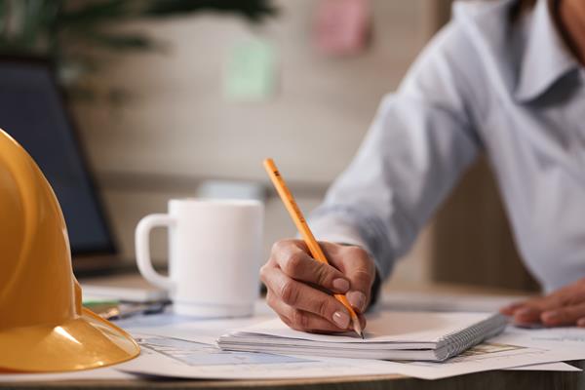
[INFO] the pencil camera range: 3.2ft.
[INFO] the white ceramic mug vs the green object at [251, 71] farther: The green object.
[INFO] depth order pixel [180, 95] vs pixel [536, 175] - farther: Pixel [180, 95].
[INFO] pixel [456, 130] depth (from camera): 4.8ft.
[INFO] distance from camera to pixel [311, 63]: 7.5ft.
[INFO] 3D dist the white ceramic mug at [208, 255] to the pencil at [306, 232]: 0.4ft.
